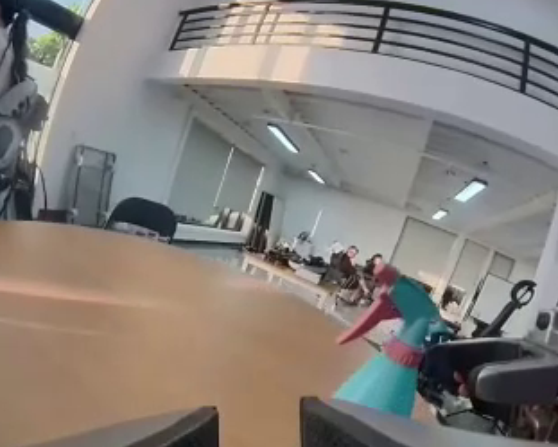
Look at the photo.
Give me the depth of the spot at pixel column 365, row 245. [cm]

I'd estimate 543 centimetres.

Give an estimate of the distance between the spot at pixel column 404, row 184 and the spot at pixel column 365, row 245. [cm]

~141 centimetres

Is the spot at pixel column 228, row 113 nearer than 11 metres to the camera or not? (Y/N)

Y

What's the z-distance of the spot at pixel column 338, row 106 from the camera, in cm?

It's about 342 centimetres away.

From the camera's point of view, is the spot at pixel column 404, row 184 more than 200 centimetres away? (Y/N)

Y

